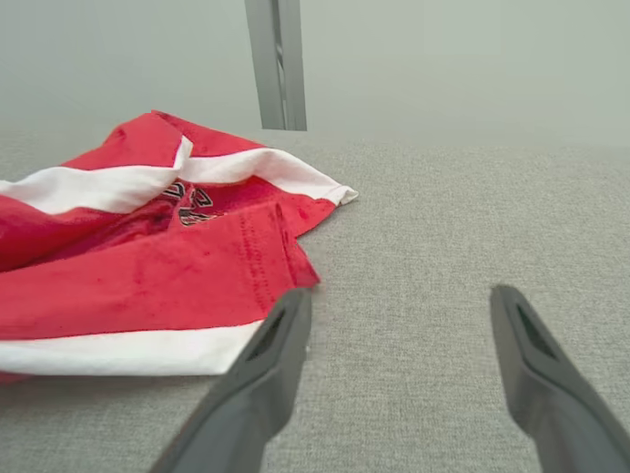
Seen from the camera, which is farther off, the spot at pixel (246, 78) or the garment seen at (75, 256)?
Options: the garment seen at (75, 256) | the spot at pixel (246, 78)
the spot at pixel (246, 78)
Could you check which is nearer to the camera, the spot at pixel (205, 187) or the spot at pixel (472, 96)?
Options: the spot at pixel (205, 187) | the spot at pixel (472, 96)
the spot at pixel (205, 187)
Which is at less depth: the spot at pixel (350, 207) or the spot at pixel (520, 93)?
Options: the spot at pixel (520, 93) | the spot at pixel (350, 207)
the spot at pixel (350, 207)
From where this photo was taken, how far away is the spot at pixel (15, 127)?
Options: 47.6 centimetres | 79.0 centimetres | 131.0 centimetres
47.6 centimetres
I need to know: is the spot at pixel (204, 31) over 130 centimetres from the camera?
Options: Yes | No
No
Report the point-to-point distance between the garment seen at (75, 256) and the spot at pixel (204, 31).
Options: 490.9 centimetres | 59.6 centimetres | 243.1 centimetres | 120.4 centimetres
59.6 centimetres
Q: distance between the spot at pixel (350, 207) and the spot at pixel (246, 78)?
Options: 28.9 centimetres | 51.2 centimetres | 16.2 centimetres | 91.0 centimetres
51.2 centimetres
